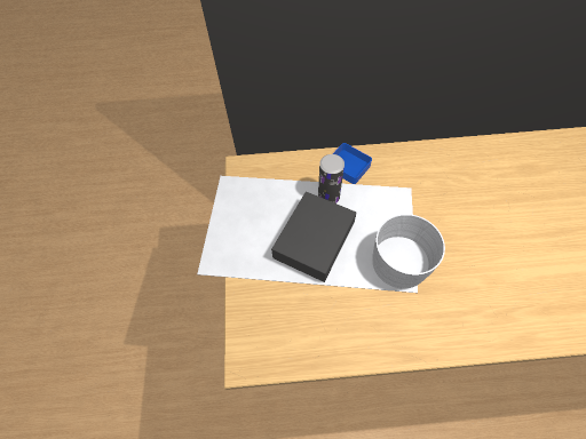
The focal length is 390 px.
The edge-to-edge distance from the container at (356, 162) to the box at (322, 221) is 0.101 m.
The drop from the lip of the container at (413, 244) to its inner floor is 0.087 m.
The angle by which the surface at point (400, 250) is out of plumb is 90 deg.
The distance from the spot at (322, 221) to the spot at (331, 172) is 0.111 m.
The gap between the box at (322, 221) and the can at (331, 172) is 0.012 m.
